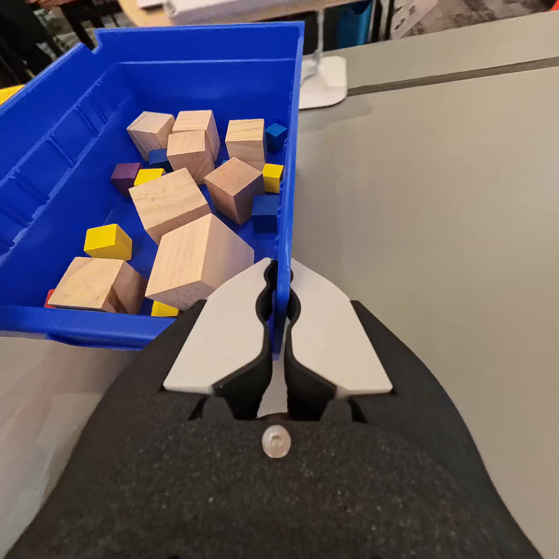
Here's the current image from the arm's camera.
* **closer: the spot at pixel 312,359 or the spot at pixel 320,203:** The spot at pixel 312,359
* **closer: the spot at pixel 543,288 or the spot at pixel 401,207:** The spot at pixel 543,288
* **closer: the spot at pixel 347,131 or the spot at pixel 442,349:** The spot at pixel 442,349
